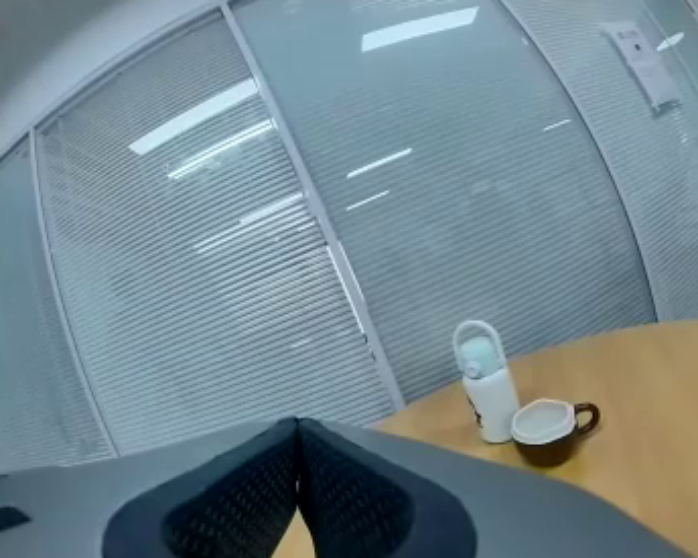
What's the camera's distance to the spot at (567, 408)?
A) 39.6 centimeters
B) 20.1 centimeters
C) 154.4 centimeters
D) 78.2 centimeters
A)
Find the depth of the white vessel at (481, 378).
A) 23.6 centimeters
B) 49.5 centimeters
B)
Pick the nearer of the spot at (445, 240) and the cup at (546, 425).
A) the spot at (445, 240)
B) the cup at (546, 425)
B)
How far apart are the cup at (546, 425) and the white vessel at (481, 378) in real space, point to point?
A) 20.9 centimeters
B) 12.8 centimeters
B)
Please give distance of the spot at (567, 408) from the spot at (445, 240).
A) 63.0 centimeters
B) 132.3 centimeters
A)
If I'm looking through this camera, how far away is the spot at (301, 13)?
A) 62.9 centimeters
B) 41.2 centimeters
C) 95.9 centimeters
C)
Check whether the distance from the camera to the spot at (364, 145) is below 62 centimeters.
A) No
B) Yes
A)
